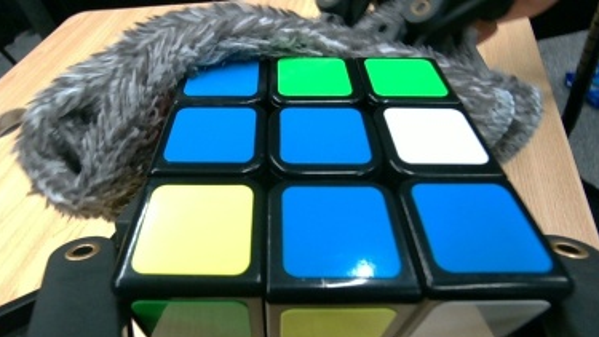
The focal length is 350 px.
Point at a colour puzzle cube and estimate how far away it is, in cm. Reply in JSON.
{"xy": [337, 257], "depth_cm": 5.9}
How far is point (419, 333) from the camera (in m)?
0.07
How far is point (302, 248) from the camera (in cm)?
6.0
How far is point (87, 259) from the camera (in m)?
0.07
